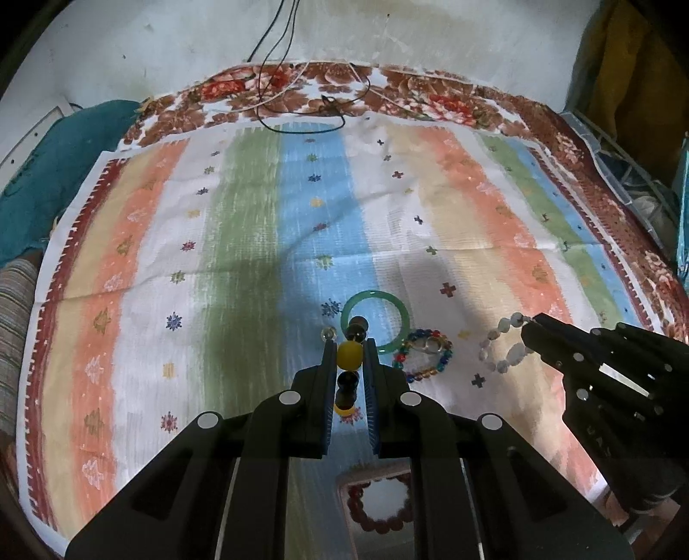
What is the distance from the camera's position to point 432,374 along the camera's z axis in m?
0.256

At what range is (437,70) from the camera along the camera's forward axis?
2.175 ft

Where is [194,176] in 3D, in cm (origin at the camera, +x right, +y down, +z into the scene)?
(-27.9, -19.4, 39.1)

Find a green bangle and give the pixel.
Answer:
(375, 321)

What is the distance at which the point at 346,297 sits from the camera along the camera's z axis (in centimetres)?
29.8

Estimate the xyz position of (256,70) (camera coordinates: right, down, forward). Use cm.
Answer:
(-28.5, -66.2, 58.4)

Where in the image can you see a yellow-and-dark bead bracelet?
[349, 356]

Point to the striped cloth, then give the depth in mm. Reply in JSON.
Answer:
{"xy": [474, 224], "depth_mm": 380}

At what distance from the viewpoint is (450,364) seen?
0.262 metres

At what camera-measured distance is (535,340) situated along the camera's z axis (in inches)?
5.27

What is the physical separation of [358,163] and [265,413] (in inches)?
17.48

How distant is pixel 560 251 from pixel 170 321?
63.3 cm

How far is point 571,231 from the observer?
429mm

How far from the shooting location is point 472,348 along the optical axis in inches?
10.72

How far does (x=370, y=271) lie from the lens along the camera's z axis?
31.6 centimetres

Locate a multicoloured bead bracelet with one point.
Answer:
[424, 356]

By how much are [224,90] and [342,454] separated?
0.893 metres

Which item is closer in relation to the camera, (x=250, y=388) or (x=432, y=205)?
(x=250, y=388)

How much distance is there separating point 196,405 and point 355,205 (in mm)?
328

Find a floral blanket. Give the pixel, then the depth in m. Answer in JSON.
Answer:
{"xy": [409, 95], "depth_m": 0.613}

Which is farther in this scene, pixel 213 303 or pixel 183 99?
pixel 183 99

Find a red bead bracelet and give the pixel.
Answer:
[379,504]
